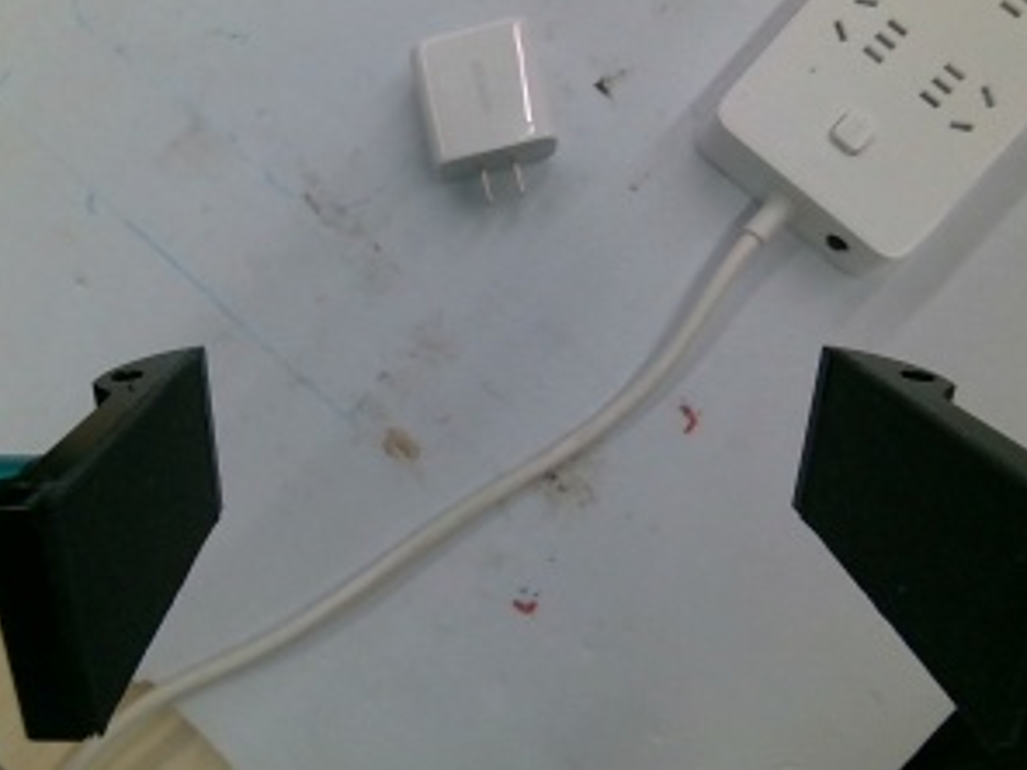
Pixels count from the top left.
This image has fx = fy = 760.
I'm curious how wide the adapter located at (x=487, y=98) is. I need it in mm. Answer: 44mm.
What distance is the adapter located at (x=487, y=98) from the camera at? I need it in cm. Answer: 27.9cm.
